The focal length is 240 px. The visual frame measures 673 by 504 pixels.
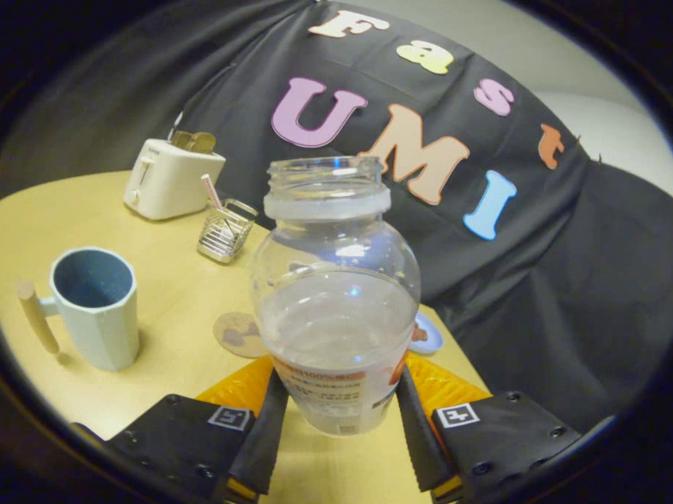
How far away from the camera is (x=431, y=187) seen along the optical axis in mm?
767

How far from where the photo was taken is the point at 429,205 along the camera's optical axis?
0.78 meters

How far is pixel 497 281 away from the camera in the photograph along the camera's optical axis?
0.78 m

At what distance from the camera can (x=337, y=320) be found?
7.3 centimetres

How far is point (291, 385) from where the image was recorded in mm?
91

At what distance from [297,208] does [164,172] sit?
422 mm

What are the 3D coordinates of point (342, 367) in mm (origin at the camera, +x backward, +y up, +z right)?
(-75, -46, 2)

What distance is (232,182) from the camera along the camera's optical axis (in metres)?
0.81

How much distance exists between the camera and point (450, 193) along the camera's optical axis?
2.523 feet

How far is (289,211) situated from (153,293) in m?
0.28

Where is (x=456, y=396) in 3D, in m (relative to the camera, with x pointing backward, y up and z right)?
(-0.077, -0.072, 0.052)

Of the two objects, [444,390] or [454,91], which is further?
[454,91]

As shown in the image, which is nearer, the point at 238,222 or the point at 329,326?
the point at 329,326

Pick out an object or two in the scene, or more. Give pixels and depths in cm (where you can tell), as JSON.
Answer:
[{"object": "yellow table", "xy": [178, 292], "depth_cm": 26.4}, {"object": "round brownish coaster", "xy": [239, 334], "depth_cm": 25.2}, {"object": "white toaster", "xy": [172, 177], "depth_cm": 35.1}, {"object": "small wire holder", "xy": [226, 230]}, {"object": "clear uncapped bottle", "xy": [336, 292]}, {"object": "pale green cup", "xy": [95, 307]}]

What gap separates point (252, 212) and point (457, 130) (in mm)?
800

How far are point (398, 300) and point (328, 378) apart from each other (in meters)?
0.04

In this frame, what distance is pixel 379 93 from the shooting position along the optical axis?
70.6cm

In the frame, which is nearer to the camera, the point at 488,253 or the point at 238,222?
the point at 238,222
